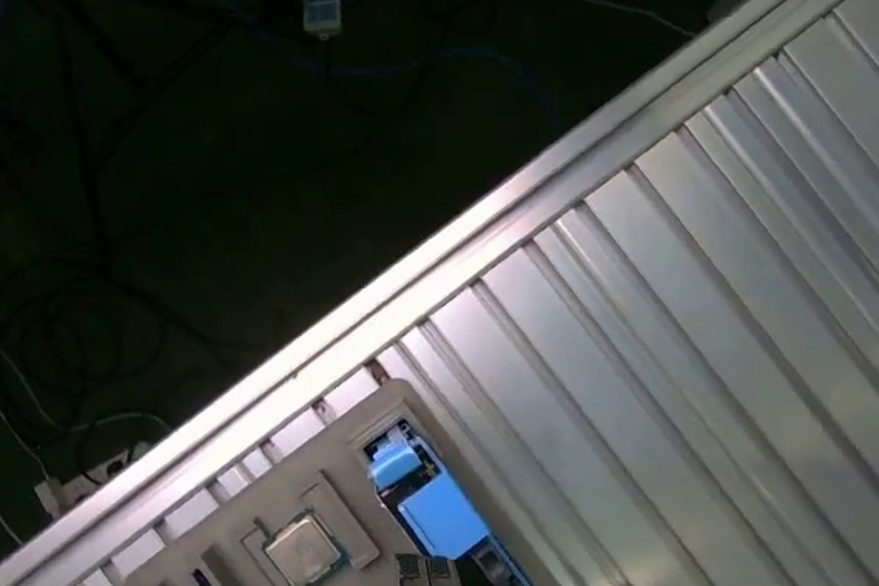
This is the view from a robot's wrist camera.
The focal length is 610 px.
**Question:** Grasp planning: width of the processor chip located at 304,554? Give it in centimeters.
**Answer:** roughly 3.3 cm

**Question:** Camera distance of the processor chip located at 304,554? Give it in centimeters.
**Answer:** It's 34.4 cm away.

